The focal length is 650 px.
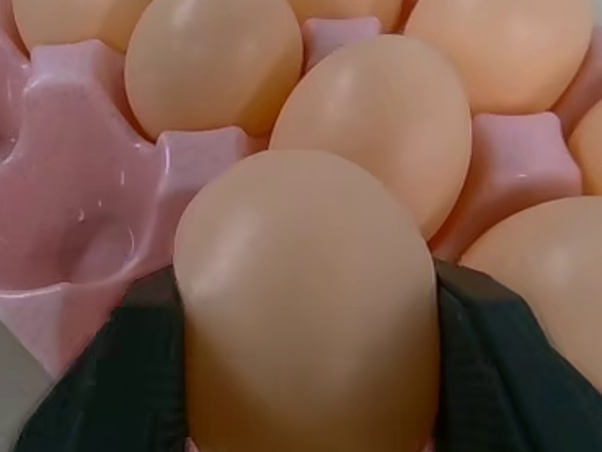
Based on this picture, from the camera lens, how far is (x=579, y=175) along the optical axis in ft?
0.443

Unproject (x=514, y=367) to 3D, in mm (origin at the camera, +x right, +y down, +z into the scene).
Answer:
(22, 14, 66)

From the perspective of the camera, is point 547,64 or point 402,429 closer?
point 402,429

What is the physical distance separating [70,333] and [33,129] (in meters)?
0.048

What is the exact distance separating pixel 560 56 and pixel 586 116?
1.5cm

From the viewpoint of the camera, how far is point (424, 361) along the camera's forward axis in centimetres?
8.1

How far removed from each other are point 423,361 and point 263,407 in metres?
0.021

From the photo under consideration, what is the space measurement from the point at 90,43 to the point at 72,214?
0.041 meters

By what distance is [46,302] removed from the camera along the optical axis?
126mm

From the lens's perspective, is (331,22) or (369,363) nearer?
(369,363)

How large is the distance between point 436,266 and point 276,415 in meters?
0.031

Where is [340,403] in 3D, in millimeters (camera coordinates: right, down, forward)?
(5, 21, 76)

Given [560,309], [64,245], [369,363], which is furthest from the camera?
[64,245]

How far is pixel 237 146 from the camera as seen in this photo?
0.132 metres

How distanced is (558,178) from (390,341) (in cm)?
7.1

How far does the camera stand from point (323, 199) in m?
0.083

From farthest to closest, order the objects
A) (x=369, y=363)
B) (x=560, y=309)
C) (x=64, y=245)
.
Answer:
(x=64, y=245) > (x=560, y=309) > (x=369, y=363)

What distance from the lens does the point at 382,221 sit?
8.4cm

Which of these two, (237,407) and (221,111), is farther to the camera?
(221,111)

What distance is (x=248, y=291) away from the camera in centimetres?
7.7

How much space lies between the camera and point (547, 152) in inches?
5.23

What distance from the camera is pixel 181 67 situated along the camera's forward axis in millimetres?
133

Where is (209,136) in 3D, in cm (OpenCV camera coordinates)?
(-1.9, -1.8, 13.2)
